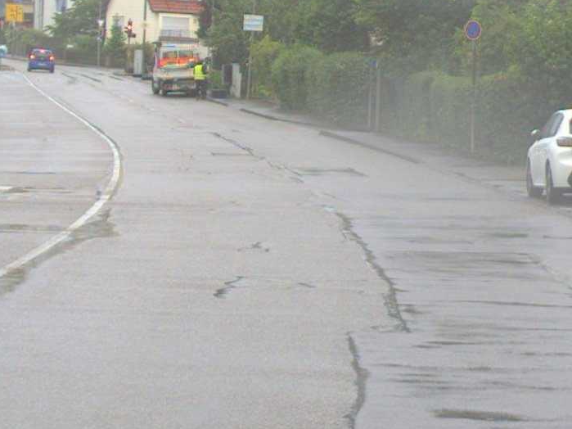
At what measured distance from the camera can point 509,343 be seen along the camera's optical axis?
18.7m

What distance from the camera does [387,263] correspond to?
88.1 ft

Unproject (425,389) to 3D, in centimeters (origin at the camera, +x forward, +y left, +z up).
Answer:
(1559, -78, -96)

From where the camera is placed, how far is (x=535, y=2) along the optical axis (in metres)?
74.6

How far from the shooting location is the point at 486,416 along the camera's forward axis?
564 inches

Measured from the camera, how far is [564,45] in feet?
197

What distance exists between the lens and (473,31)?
75.0 m

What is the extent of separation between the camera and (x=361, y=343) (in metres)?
18.4

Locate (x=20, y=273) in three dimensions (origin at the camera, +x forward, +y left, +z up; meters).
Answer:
(24.23, 2.28, -0.50)

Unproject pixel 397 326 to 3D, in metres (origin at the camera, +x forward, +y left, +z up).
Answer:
(19.96, -0.79, -0.79)

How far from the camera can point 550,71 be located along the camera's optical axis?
198ft

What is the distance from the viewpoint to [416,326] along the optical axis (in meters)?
20.0
